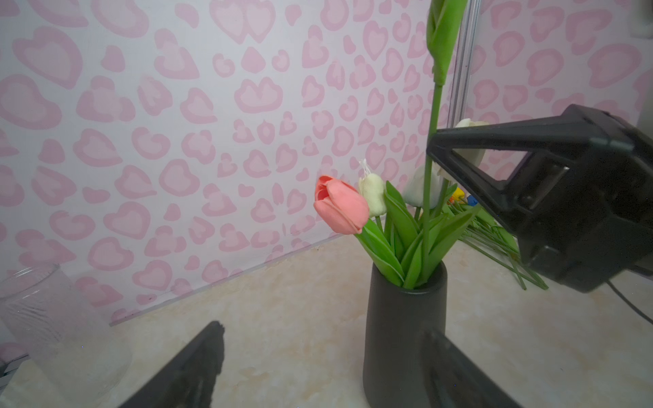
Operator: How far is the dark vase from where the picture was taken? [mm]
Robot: Looks like 213 mm.
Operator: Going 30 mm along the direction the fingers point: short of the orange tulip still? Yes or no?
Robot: yes
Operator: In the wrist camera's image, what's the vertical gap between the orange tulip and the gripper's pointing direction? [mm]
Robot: Just 18 mm up.
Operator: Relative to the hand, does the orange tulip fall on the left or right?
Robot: I'm going with right.
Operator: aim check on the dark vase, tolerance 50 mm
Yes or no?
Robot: no
